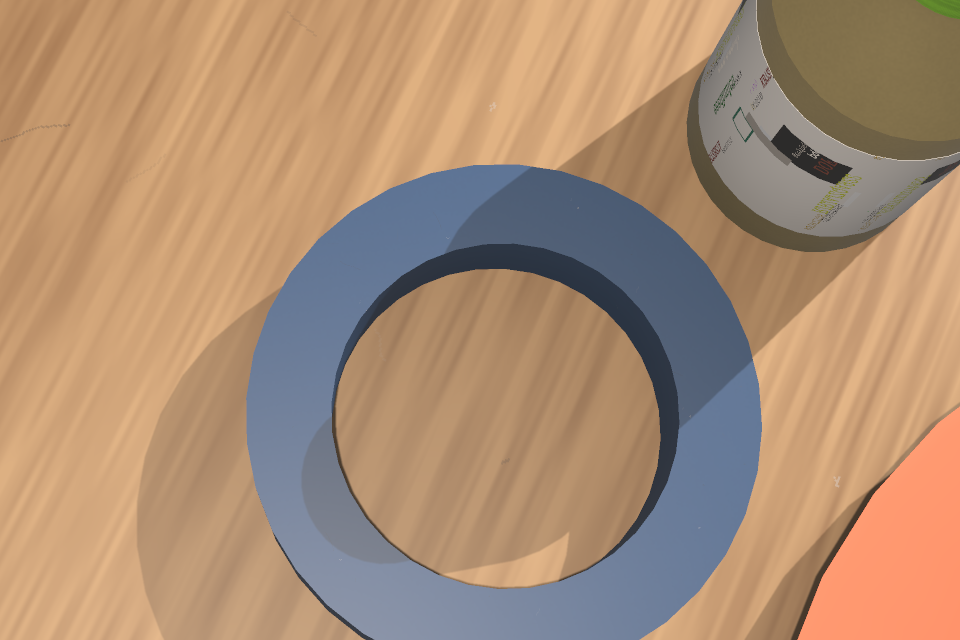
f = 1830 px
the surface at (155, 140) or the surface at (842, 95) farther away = surface at (155, 140)
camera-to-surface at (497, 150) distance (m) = 0.43
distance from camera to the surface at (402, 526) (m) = 0.41
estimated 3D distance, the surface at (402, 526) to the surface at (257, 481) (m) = 0.04
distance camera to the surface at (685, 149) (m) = 0.44
